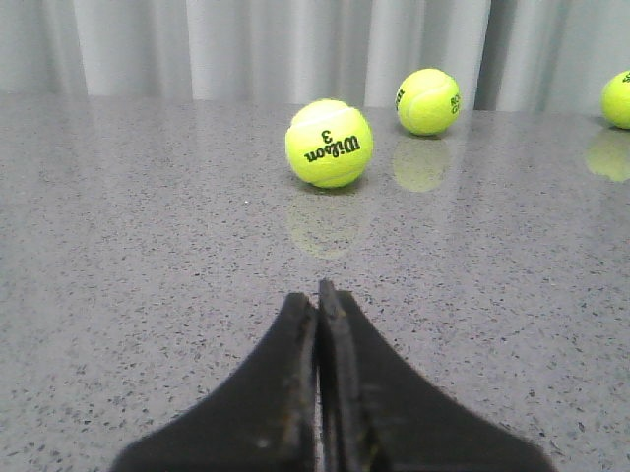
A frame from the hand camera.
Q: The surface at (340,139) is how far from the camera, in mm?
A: 346
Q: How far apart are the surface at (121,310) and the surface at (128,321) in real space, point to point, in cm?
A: 1.0
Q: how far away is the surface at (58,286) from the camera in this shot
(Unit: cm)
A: 25.4
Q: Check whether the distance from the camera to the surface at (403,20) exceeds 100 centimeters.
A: No.
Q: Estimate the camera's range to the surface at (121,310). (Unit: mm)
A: 238
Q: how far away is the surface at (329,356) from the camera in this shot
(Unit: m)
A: 0.101
